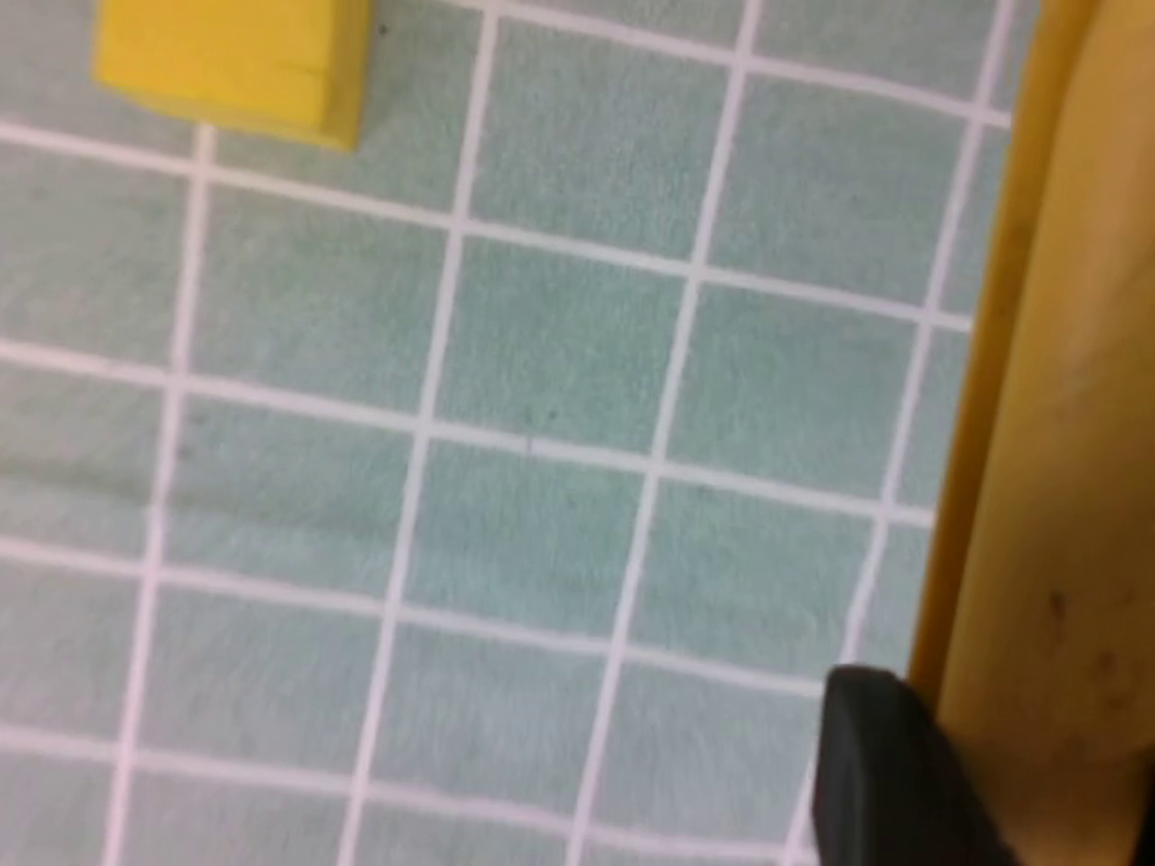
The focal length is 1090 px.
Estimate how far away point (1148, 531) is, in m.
0.10
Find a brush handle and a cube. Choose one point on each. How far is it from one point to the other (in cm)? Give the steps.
Brush handle: pixel (1063, 453), depth ≈ 10.4 cm
Cube: pixel (226, 65), depth ≈ 17.3 cm
Offset in the image plane ≈ 11.8 cm
Depth offset = 17.3 - 10.4 = 6.9 cm
Total distance = sqrt(offset in the image plane^2 + depth offset^2) = sqrt(11.8^2 + 6.9^2) = 13.7 cm
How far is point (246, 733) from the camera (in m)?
0.23
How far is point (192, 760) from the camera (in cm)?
22.8
